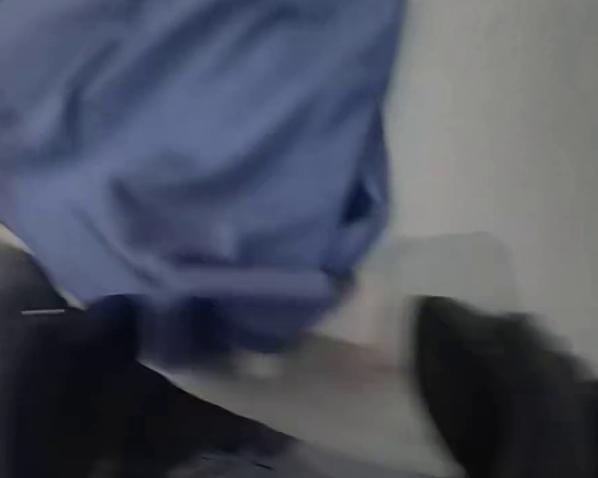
<question>depth of the spot at pixel (378,252)
Use cm.</question>
<answer>14.9</answer>
<question>Give me the range from the camera to the spot at pixel (350,417). Use cm.</question>
<answer>13.6</answer>
<question>please estimate depth for the spot at pixel (457,201)
Use cm.</question>
<answer>14.6</answer>
